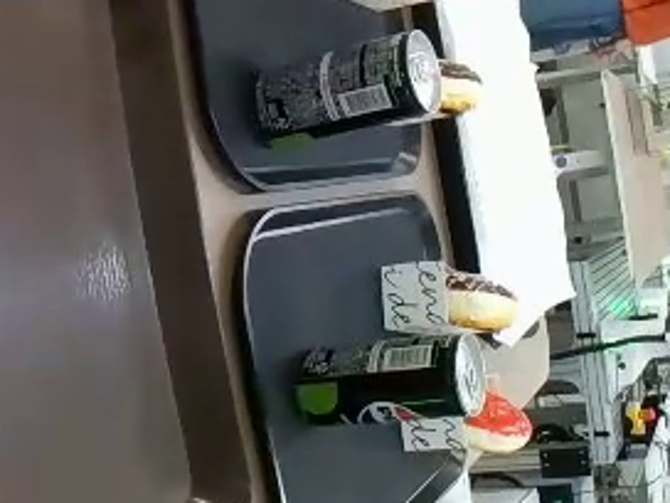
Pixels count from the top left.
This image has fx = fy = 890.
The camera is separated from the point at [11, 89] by 381 mm.
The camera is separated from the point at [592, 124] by 2996 mm.
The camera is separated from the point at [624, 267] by 2837 mm.
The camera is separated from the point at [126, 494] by 413 mm.
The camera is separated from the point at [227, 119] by 545 mm.
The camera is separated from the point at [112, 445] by 412 mm.
